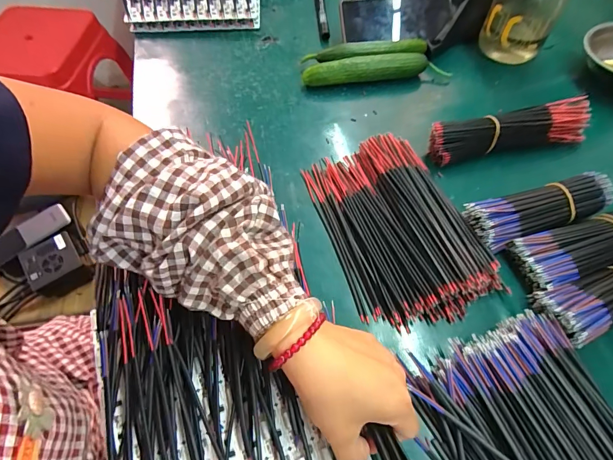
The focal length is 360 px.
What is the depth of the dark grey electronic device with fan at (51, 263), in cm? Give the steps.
Opposite edges: (28, 286), (87, 257)
Actual size ≈ 10.4 cm
Apparent size = √((87 - 28)² + (286 - 257)²) = 66 px
Distance from the camera = focal length · actual size / apparent size = 360 · 10.4 / 66 = 56.7 cm
